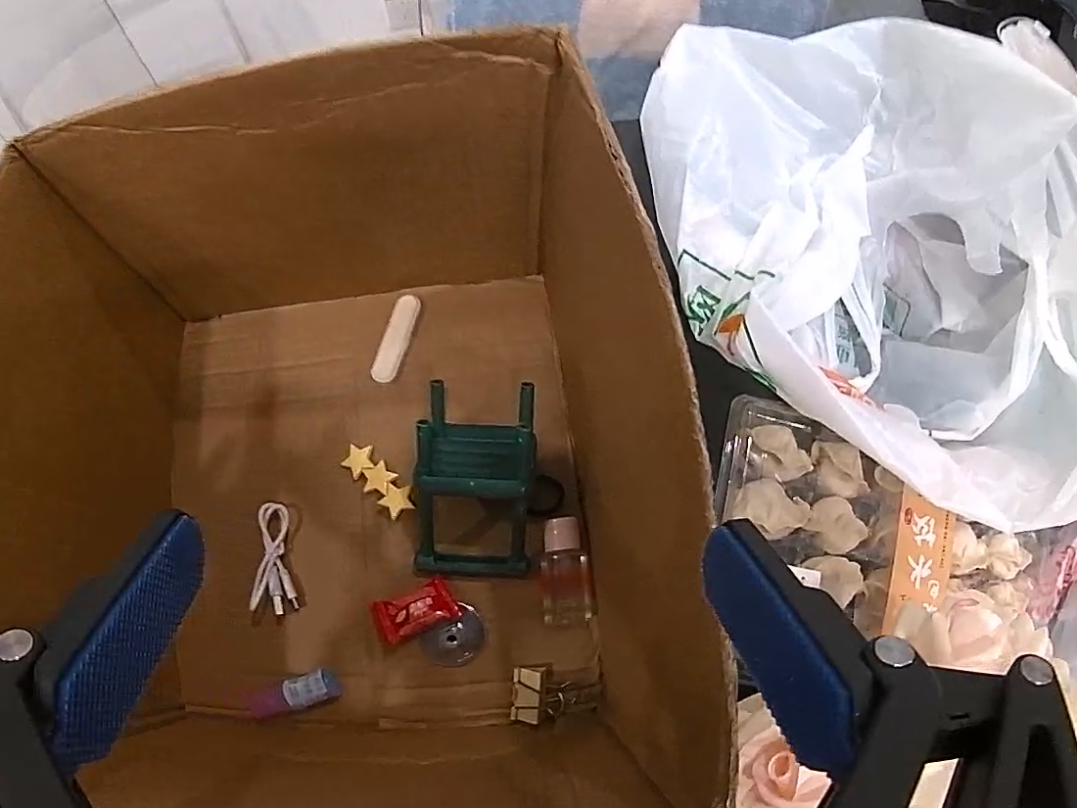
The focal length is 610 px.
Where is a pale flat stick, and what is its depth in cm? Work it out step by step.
Position in the image: (398, 339)
Edges: (380, 383), (413, 295)
Apparent span = sqrt((413 - 380)^2 + (383 - 295)^2) = 94 px
Actual span ≈ 6.2 cm
Depth = focal length * actual span / apparent span = 610 * 6.2 / 94 = 40.2 cm
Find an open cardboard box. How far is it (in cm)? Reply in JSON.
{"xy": [293, 314], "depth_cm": 40.8}
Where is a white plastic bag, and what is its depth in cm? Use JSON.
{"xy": [890, 187], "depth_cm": 32.6}
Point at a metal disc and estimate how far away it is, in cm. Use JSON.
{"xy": [454, 642], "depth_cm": 31.1}
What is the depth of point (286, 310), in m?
0.41
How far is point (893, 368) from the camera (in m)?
0.33
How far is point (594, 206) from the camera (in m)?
0.22
